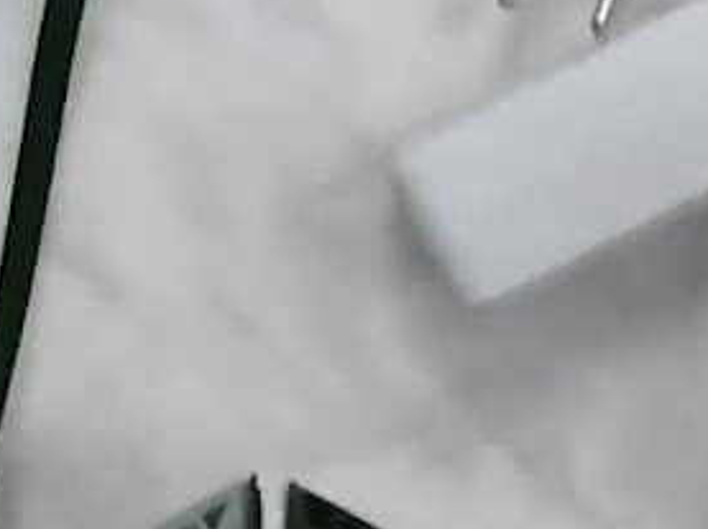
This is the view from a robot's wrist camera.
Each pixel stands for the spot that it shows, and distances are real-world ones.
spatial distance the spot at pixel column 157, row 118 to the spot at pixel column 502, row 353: 0.06 m
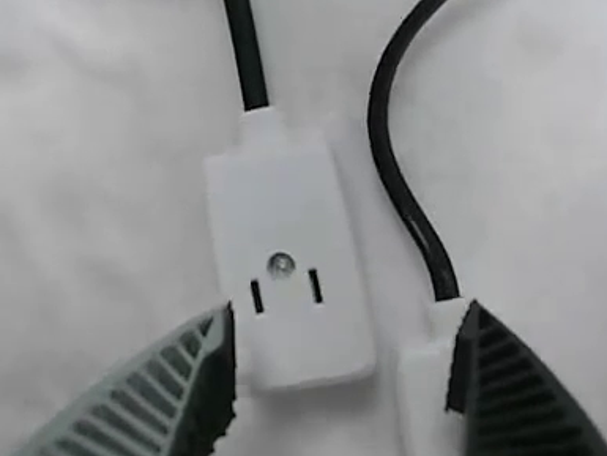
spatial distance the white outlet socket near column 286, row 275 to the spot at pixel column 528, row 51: 0.07 m
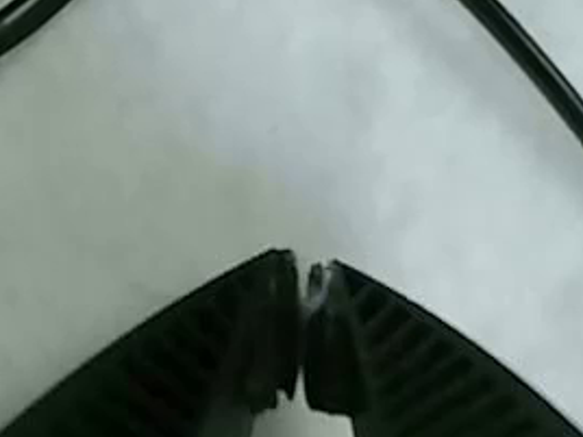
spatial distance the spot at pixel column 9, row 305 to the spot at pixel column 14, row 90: 0.03 m
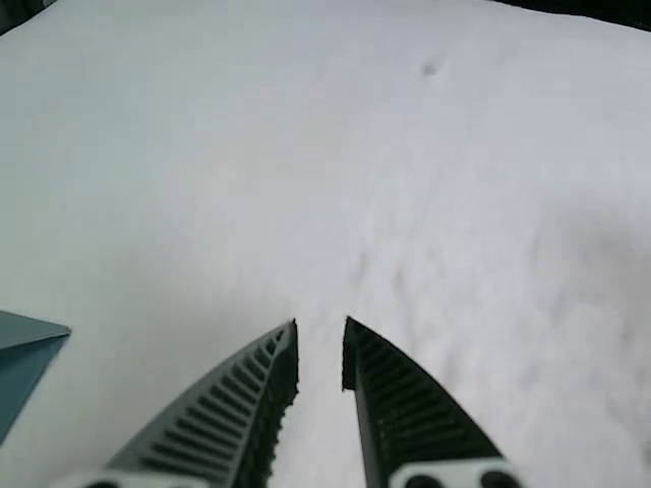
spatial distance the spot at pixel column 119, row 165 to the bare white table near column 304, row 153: 0.12 m
